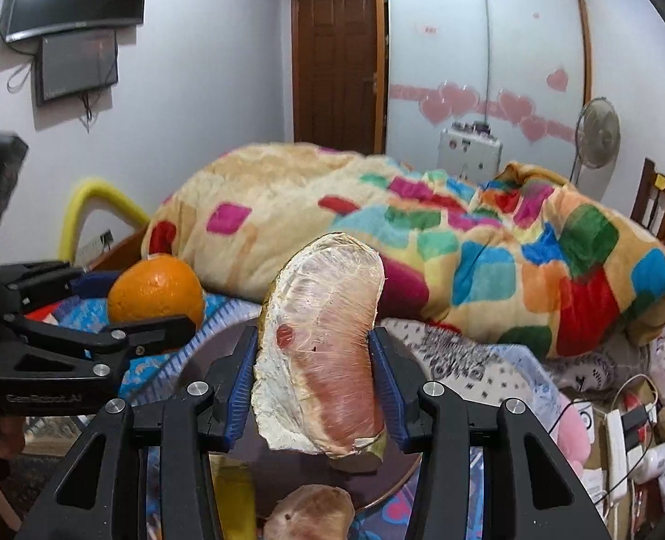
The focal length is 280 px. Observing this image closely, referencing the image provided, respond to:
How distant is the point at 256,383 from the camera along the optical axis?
90 millimetres

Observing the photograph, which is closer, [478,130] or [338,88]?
[478,130]

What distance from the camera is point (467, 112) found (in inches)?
60.01

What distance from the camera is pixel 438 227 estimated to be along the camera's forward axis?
1.785 ft

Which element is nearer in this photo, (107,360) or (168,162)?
(107,360)

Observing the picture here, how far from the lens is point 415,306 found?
40.5cm

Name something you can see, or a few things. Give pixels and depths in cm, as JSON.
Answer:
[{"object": "plastic-wrapped pomelo wedge", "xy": [321, 347], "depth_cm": 9.4}]

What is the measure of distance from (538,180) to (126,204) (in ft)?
5.400

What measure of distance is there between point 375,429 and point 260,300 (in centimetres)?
40.6

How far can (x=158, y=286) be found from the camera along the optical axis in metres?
0.135

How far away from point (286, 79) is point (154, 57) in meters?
1.561

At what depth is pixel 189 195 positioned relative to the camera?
2.102 ft

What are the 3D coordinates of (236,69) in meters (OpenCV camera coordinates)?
(-0.674, -1.459, 1.614)

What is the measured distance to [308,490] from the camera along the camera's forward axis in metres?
0.110

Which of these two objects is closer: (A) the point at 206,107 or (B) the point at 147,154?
(B) the point at 147,154

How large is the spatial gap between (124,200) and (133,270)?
4.288ft

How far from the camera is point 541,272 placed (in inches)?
16.15

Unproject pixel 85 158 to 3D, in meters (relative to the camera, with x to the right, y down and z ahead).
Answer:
(-1.056, -0.483, 0.814)
